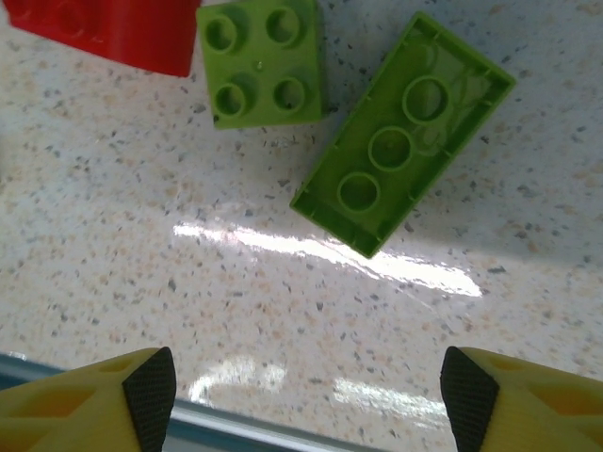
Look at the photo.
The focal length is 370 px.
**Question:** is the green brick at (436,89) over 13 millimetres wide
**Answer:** yes

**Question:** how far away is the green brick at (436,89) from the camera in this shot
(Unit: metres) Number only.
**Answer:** 0.102

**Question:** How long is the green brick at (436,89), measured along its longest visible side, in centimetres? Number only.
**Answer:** 6.3

